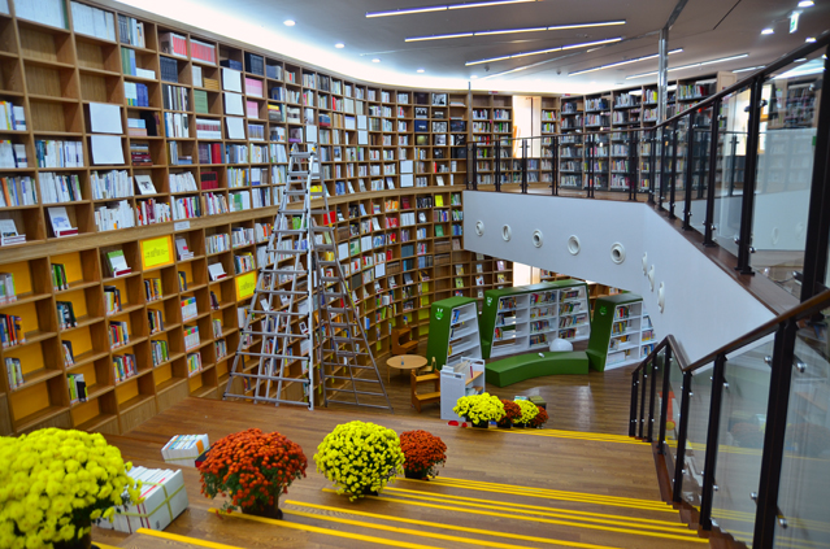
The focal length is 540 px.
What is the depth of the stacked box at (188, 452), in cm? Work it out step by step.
Endpoints: (161, 449), (209, 449)
Actual span ≈ 37.8 cm
Apparent span = 209 - 161 = 48 px
Depth = focal length × actual span / apparent span = 540 × 37.8 / 48 = 425.2 cm
